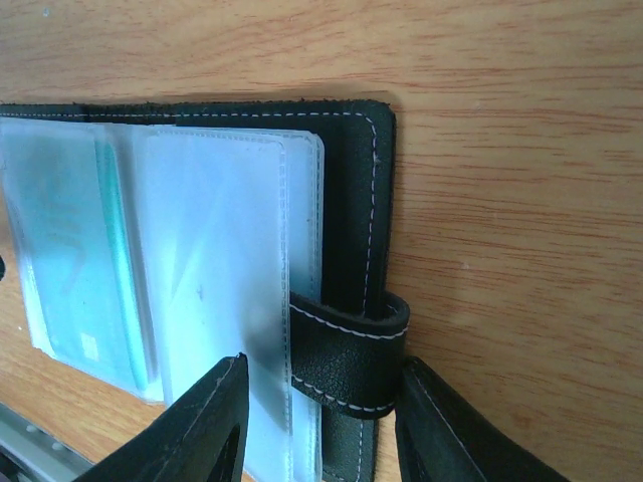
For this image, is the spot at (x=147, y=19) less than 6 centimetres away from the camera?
No.
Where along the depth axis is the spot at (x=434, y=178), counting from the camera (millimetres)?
About 79 millimetres.
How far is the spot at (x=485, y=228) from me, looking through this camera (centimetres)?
About 7.7 centimetres.
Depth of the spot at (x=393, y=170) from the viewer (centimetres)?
About 8.1 centimetres.
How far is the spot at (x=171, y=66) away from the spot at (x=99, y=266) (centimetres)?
About 6.6 centimetres.
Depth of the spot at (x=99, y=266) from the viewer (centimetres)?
About 12.5 centimetres.
